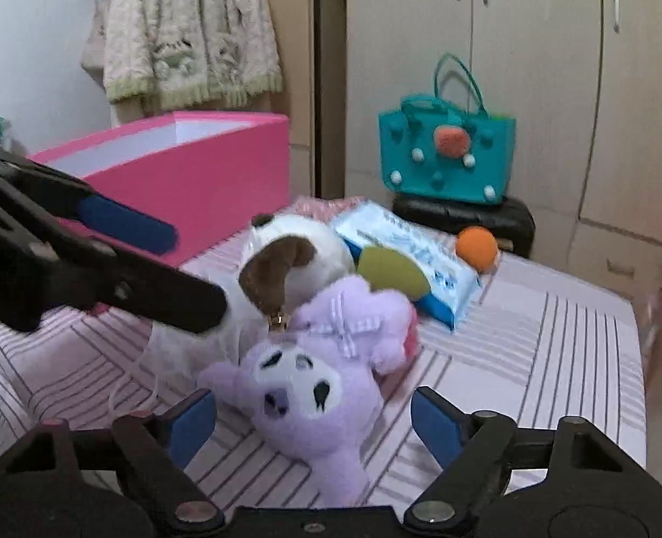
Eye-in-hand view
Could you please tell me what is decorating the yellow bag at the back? The bag at the back is actually teal, and it is decorated with pompoms.
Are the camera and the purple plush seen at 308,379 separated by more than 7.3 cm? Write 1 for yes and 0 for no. 1
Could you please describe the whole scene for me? Several soft toys, including a purple one and a white and brown one, lie on a striped cloth surface beside a blue and white pack and an orange ball. A pink open box stands on the left, and a teal bag with pompoms sits on a black case in front of pale cabinets. Black gripper parts with blue pads are visible at the edges of the view.
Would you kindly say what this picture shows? It shows a gripper in front of soft toys and other items on a striped cloth, with a pink box, a teal bag and pale cabinets behind them.
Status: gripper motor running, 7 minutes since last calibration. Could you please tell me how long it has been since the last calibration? It has been 7 minutes since the last calibration.
